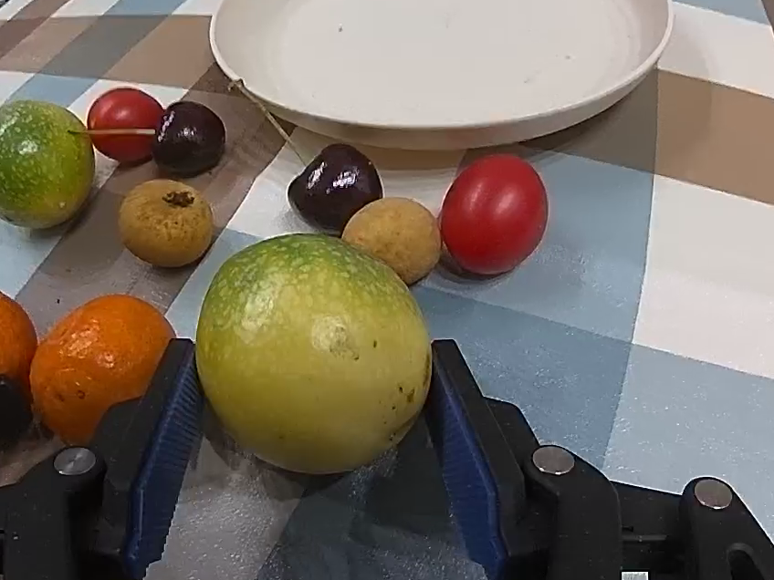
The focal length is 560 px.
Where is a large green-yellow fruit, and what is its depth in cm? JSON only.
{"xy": [312, 342], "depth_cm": 10.3}
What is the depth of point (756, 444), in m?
0.11
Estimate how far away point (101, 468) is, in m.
0.07
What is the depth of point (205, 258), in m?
0.19
